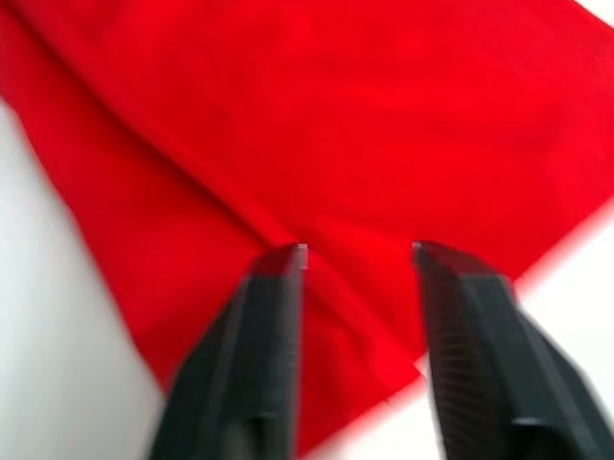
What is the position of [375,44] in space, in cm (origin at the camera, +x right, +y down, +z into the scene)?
(3.0, -8.1, 21.4)

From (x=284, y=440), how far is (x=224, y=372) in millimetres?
12

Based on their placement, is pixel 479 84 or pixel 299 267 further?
pixel 479 84

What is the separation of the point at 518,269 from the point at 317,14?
5.66 inches

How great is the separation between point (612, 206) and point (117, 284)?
165 mm

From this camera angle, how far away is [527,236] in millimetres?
162

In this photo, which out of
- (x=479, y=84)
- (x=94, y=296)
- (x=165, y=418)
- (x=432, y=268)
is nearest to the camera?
(x=165, y=418)

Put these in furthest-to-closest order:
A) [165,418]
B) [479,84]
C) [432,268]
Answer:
[479,84], [432,268], [165,418]

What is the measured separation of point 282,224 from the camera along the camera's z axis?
0.151 m

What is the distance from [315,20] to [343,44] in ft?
0.065

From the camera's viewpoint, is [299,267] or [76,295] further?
[76,295]

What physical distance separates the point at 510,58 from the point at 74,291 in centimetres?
19.5

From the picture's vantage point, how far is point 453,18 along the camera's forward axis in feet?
0.743

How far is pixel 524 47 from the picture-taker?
8.59 inches

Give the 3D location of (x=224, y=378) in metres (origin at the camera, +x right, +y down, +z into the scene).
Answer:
(-0.010, 0.018, 0.062)

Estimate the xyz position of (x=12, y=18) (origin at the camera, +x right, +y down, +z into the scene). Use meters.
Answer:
(-0.128, -0.092, 0.219)

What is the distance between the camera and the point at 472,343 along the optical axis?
0.212ft

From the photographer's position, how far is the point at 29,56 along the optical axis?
20.5 centimetres

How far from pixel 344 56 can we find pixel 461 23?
6.1 centimetres

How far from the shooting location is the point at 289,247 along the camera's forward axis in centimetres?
9.5

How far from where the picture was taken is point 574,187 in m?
0.174

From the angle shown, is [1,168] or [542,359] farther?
[1,168]

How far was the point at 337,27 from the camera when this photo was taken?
0.219m
